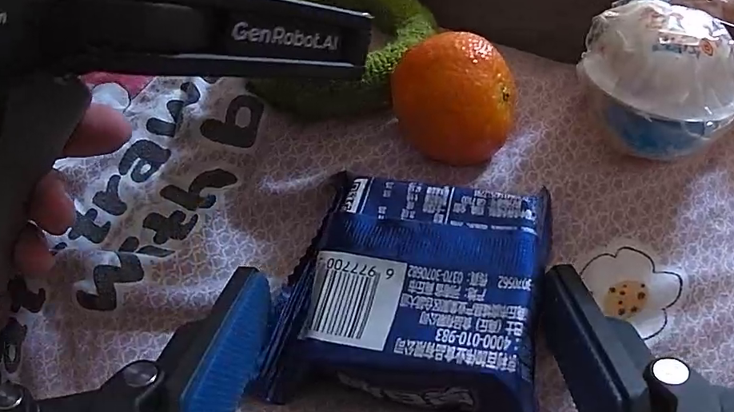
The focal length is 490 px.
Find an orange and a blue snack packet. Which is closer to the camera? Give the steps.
Orange: at (451, 87), depth ≈ 13.5 cm
Blue snack packet: at (411, 299), depth ≈ 10.0 cm
Comparison: 10.0 < 13.5
Closer: blue snack packet
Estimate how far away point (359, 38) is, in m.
0.130
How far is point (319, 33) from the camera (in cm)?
12.1
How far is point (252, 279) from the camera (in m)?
0.103
